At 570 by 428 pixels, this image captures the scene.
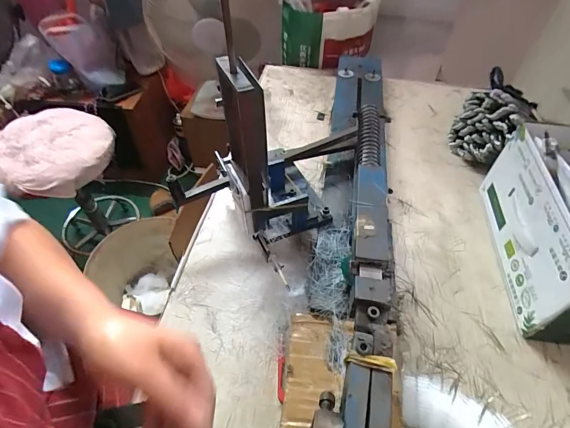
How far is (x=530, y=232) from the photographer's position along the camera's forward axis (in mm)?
424

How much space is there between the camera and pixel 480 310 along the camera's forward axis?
43.4 cm

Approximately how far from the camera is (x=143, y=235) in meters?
1.061

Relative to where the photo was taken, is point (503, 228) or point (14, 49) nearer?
point (503, 228)

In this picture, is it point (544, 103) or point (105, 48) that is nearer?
point (544, 103)

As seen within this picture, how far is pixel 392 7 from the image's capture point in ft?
3.105

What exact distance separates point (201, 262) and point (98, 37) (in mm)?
1273

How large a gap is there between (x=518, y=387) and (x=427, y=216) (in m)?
0.261

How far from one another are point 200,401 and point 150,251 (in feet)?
2.933

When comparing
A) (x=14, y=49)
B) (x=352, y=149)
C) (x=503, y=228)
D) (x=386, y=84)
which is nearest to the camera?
(x=503, y=228)

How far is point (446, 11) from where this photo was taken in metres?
0.976

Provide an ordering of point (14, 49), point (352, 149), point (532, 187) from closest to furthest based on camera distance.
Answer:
point (532, 187) → point (352, 149) → point (14, 49)

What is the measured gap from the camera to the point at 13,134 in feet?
3.210

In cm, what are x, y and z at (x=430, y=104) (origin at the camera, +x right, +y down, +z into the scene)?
(33.2, -25.0, 76.8)

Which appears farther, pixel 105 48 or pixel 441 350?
pixel 105 48

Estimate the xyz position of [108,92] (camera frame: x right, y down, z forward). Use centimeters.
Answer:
(-66.1, -45.4, 129.5)

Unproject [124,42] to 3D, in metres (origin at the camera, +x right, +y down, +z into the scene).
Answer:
(-0.653, -0.697, 1.414)

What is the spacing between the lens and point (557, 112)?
62.5cm

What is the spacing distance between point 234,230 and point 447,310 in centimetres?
32.2

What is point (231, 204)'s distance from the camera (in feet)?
1.810

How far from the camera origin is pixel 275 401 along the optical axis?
0.366 metres

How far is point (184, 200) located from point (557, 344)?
0.508 m

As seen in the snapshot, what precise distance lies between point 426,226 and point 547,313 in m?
0.197
